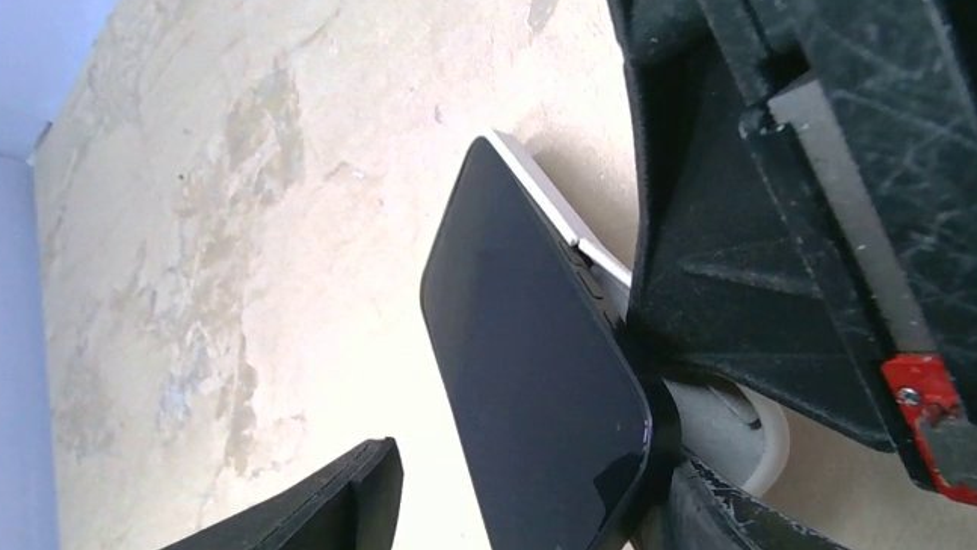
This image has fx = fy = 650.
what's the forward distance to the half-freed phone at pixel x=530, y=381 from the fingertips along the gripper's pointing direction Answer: Something like 0.8 in.
